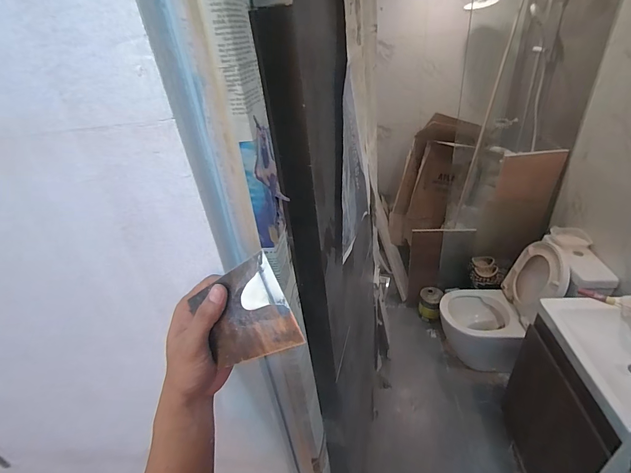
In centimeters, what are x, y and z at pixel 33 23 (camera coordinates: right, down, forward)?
(-20.2, -15.3, 23.6)

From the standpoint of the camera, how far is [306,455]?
2.078 ft

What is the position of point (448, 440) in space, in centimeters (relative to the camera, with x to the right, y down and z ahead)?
(67.4, 103.4, 166.0)

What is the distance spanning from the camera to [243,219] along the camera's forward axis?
35.7 cm

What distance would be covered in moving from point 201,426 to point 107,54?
0.363m

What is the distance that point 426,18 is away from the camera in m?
2.145

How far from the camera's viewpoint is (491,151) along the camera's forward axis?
7.626 ft

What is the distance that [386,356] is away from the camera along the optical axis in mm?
2007

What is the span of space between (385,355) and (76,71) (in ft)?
6.605

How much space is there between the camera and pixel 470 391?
6.090 feet

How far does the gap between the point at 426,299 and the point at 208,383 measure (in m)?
2.099

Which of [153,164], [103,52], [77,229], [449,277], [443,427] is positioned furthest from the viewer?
[449,277]

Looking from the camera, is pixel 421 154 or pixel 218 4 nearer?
pixel 218 4

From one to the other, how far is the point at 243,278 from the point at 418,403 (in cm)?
186.0

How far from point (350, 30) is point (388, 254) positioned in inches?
76.16

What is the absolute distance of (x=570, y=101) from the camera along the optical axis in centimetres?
185.5

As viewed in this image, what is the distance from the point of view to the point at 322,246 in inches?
19.90

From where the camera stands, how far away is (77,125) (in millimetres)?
277

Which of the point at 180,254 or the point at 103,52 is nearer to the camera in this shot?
the point at 103,52

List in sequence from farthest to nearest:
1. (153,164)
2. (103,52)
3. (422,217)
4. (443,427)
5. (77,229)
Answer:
(422,217)
(443,427)
(77,229)
(153,164)
(103,52)

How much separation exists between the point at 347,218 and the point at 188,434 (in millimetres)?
393

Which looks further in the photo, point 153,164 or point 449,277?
point 449,277

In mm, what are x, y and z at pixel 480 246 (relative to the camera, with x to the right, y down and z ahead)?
(1031, 61, 2046)
